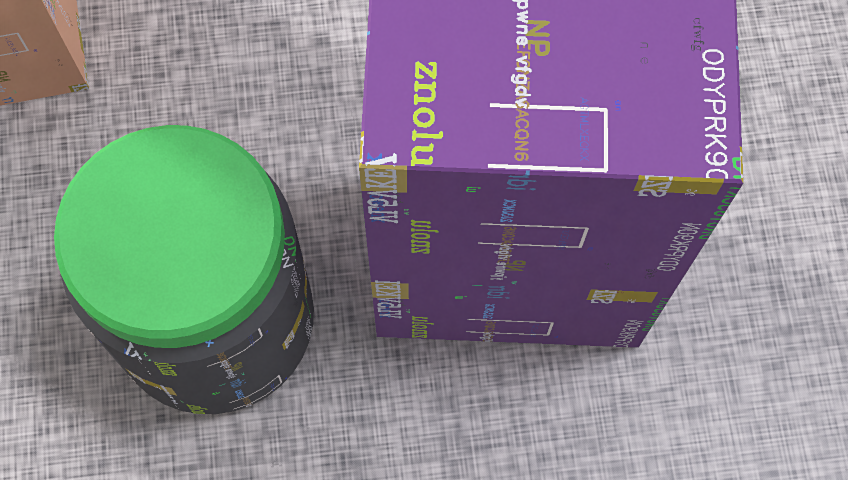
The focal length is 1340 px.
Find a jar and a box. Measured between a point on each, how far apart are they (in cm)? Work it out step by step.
Jar: pixel (186, 268), depth ≈ 39.7 cm
Box: pixel (543, 163), depth ≈ 33.8 cm
Gap in the image plane ≈ 10.4 cm
Depth gap = 39.7 − 33.8 = 5.9 cm
Straight-line distance = √(gap in the image plane² + depth gap²) = √(10.4² + 5.9²) = 12.0 cm
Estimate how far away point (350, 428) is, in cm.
48.6
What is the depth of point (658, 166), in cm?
33.8
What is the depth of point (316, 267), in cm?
50.6
